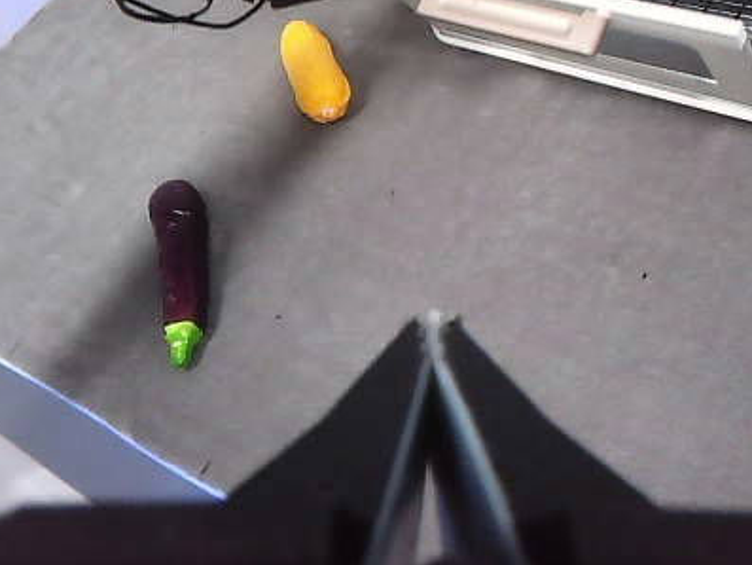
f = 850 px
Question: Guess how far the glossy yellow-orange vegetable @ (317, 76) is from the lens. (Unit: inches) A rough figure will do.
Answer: 29 inches

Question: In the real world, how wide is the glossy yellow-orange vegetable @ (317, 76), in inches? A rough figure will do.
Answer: 2 inches

